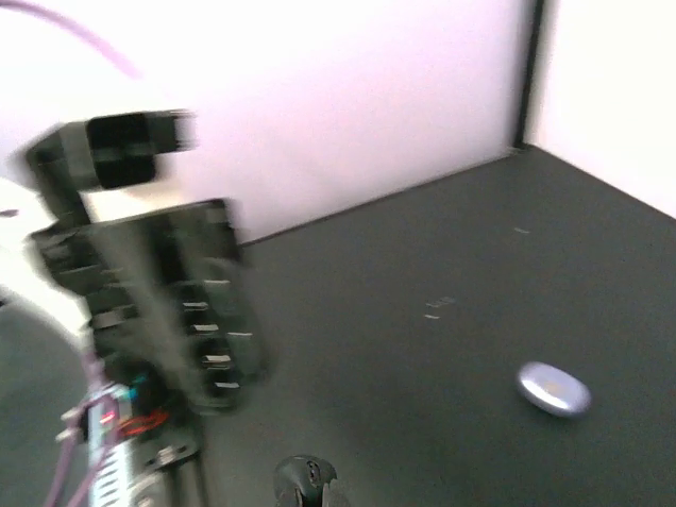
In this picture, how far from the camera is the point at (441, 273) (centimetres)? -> 66.6
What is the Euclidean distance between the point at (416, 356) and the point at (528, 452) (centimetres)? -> 15.2
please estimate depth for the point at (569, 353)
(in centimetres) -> 54.4
